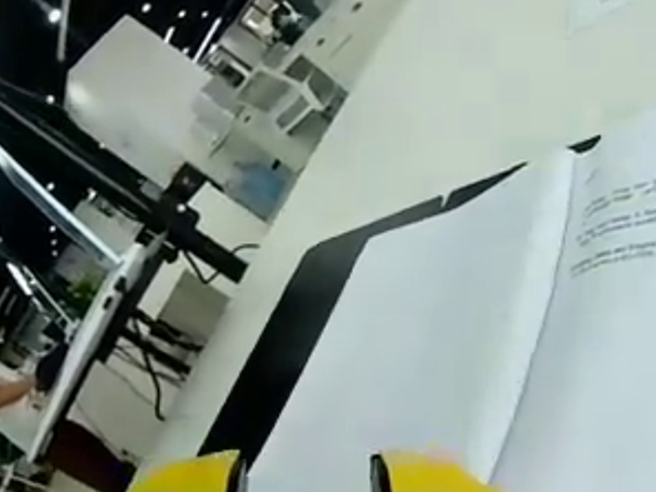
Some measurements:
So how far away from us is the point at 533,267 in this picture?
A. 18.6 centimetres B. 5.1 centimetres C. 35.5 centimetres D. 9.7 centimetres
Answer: A.
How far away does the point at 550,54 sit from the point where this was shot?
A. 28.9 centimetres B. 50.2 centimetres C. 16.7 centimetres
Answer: A.
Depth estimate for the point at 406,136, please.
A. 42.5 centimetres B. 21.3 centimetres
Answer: A.
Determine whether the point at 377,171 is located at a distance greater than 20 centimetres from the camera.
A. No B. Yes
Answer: B.
